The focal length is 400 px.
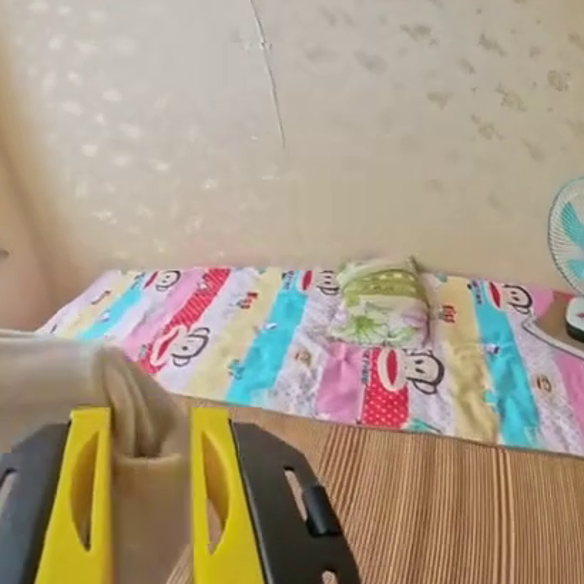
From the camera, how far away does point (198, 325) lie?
1.356 m

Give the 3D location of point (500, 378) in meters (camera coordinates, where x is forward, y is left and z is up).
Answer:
(1.045, -0.575, -0.188)

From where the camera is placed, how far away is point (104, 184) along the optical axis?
172.8 centimetres

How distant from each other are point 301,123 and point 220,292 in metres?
0.702

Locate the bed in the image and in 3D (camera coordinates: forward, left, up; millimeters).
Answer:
[462, 522], at (665, -351, -390)

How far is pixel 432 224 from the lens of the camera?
150.5 centimetres

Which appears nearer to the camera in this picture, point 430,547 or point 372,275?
point 430,547

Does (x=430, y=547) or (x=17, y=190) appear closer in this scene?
(x=430, y=547)

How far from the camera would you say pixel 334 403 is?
97.8cm

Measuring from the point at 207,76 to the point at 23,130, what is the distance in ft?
3.217

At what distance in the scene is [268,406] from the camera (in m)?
0.975

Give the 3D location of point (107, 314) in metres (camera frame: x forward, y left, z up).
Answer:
(1.507, 0.733, -0.065)

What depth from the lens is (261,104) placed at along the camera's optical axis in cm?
146.9

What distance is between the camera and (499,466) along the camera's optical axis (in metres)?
0.780

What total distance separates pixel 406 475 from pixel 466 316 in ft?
2.303

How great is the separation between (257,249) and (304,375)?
757 mm

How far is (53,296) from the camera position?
200.7cm

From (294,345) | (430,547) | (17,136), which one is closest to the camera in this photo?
(430,547)
